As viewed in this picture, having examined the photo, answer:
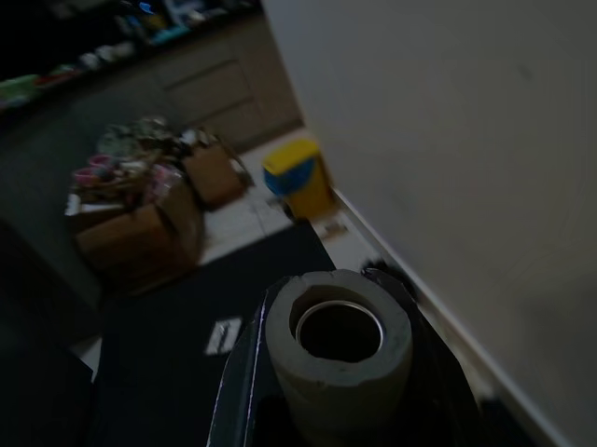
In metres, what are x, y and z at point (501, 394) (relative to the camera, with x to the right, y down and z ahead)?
(0.445, 0.376, 0.827)

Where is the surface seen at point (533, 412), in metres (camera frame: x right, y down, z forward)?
(0.453, 0.365, 0.729)

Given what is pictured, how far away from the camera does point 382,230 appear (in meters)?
1.20

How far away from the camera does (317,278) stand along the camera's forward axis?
73 mm

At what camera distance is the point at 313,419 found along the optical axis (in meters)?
0.06

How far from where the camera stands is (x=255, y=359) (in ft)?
0.22

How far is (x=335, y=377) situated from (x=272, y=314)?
1.5cm

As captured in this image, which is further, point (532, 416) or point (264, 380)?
point (532, 416)

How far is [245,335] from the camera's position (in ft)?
0.24

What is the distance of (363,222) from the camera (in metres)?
1.37

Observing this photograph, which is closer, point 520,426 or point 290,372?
point 290,372

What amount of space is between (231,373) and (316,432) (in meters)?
0.02

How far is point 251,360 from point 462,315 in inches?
36.03

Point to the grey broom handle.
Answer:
[338,339]

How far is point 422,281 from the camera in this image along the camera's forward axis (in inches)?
40.97

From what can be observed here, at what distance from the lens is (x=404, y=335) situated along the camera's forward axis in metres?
0.07

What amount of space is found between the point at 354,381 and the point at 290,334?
0.042ft
